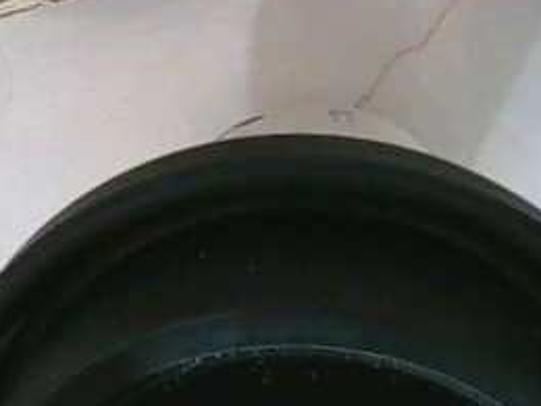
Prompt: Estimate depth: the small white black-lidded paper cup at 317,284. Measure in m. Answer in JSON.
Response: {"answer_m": 0.073}

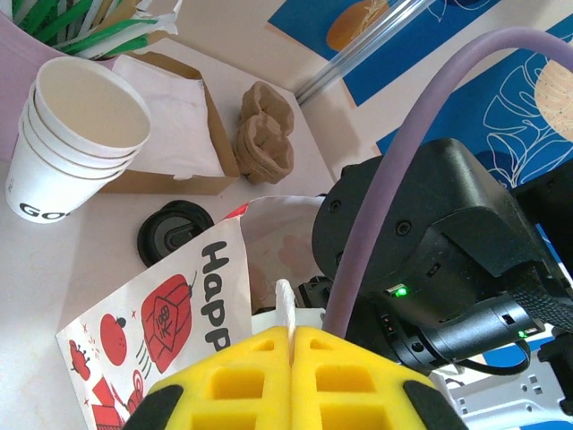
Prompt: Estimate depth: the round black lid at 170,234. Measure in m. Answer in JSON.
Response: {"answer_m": 0.434}

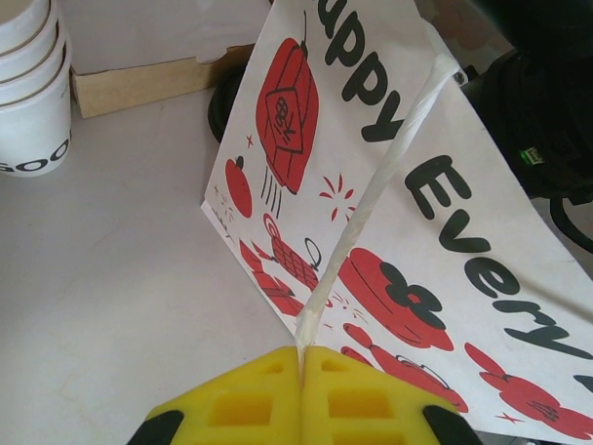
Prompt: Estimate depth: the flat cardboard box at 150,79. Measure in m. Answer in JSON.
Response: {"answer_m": 0.303}

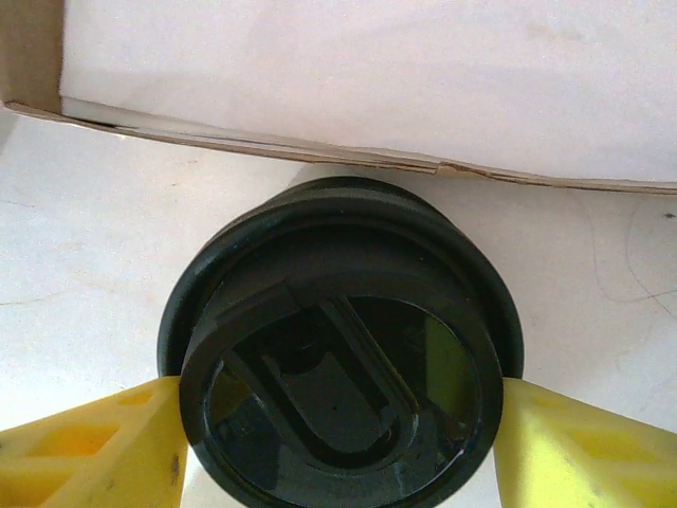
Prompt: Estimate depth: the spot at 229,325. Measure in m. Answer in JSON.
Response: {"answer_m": 0.084}

